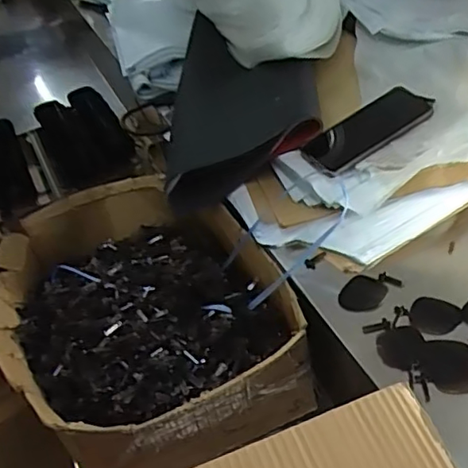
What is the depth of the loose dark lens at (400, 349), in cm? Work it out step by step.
Edge pixels: (375, 344), (424, 344)
Real size ≈ 4.9 cm
Size in the image = 424 - 375 = 49 px
Focal length ≈ 590 px
Depth = focal length * real size / size in the image = 590 * 4.9 / 49 = 59.0 cm
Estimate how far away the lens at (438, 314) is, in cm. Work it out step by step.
Edge pixels: (408, 316), (462, 316)
Real size ≈ 5.6 cm
Size in the image = 462 - 408 = 54 px
Depth = focal length * real size / size in the image = 590 * 5.6 / 54 = 61.2 cm
